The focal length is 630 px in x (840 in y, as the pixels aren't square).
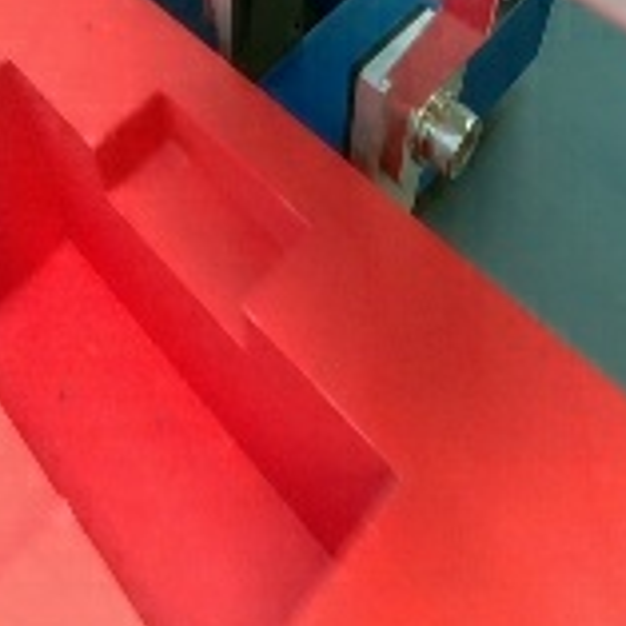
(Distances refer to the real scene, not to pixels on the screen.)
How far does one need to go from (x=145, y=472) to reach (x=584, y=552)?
88 mm

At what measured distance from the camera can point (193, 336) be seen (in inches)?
4.89

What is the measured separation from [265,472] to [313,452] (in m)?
0.029

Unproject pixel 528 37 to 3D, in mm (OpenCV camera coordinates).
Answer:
(66, -63, 194)

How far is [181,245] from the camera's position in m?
0.117

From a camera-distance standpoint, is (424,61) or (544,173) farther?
(544,173)

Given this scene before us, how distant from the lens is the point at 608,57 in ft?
0.693

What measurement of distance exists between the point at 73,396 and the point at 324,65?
8.8 centimetres

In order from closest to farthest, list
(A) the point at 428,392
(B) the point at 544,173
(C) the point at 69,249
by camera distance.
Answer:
1. (A) the point at 428,392
2. (C) the point at 69,249
3. (B) the point at 544,173

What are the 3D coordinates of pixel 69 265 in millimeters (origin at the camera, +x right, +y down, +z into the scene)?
(-64, -9, 160)

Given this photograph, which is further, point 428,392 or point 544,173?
point 544,173

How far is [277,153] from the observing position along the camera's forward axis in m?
0.114

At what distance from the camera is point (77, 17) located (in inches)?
5.23

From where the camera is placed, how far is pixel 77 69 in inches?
4.93

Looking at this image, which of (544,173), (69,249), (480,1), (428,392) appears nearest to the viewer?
(428,392)

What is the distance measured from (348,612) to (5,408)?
0.099 metres

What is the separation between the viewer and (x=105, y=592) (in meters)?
0.079

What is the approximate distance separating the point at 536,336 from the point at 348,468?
0.032 metres

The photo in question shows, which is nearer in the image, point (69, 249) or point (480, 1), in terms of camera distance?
point (480, 1)

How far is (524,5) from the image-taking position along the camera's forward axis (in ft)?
0.592

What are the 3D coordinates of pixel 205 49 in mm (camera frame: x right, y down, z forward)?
(-22, -41, 127)

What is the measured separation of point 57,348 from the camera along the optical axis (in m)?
0.148

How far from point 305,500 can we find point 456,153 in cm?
5.8
